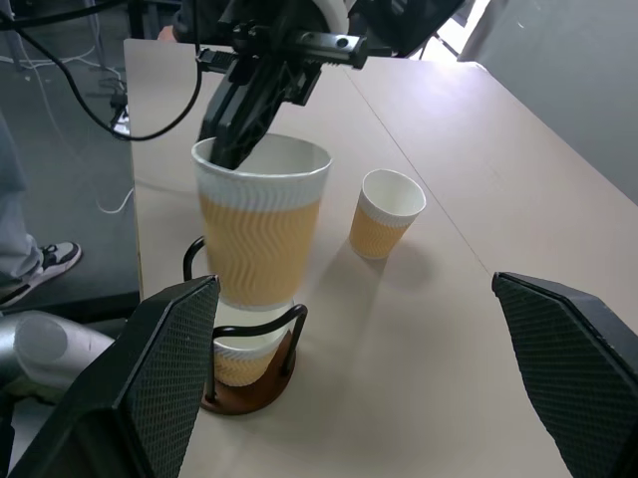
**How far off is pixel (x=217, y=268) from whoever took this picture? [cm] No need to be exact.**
22 cm

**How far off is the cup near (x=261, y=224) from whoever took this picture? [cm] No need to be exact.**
19 cm

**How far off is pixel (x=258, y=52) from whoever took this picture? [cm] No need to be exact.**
20 cm

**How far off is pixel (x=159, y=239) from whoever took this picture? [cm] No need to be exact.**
42 cm

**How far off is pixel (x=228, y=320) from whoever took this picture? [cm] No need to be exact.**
25 cm

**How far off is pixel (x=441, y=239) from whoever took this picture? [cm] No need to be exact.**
52 cm

